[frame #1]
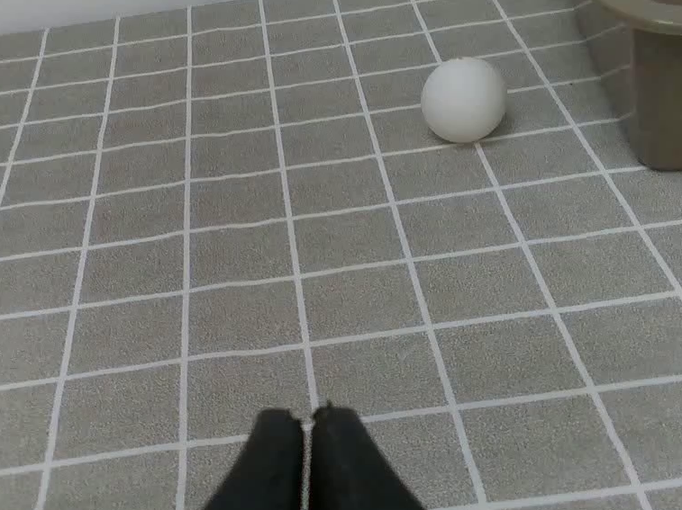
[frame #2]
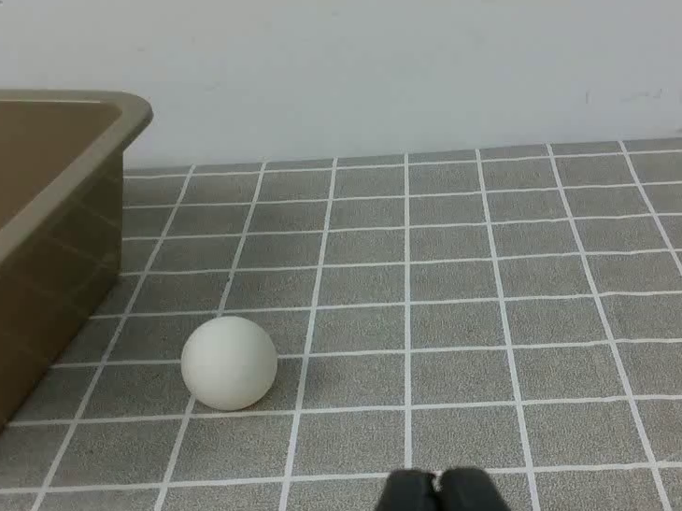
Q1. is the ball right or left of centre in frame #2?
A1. left

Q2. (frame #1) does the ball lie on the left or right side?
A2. right

